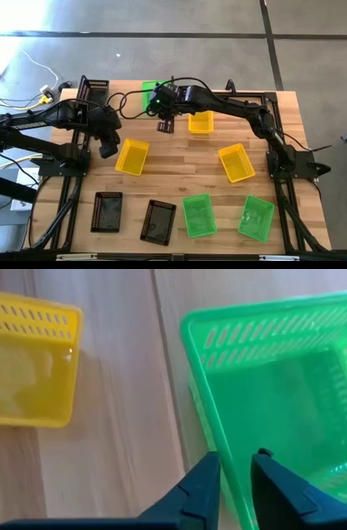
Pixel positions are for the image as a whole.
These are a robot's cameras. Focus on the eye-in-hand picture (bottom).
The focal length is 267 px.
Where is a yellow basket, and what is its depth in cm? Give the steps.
Position in the image: (6, 359)
Opposite edges: (5, 424), (14, 295)
Span in the image = sqrt((14 - 5)^2 + (424 - 295)^2) = 129 px
Actual span ≈ 11.8 cm
Depth = focal length * actual span / span in the image = 267 * 11.8 / 129 = 24.4 cm
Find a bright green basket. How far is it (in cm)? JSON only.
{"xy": [330, 400], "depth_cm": 34.4}
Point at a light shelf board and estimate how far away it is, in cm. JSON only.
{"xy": [175, 433], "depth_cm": 31.1}
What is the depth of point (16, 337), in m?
0.28
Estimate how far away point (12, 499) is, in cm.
25.0
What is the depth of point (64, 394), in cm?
28.2
